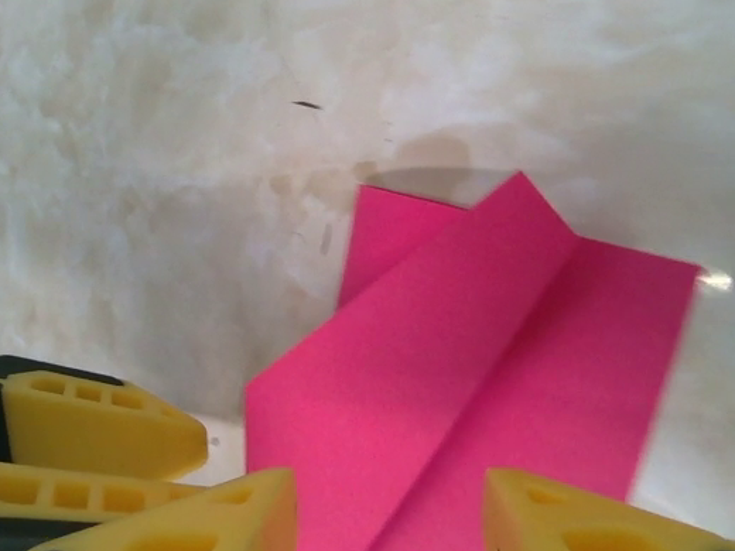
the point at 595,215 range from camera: 5.0 in
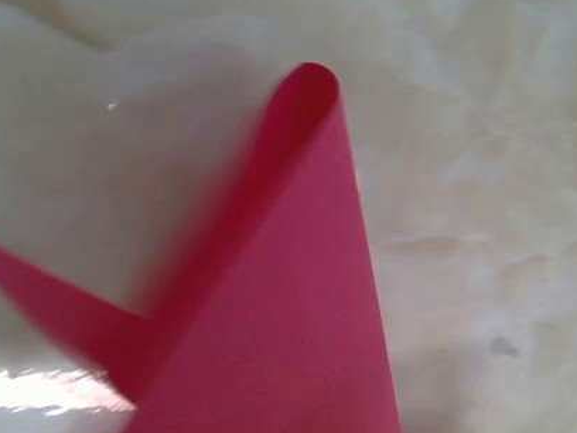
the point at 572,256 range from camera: 6.8 in
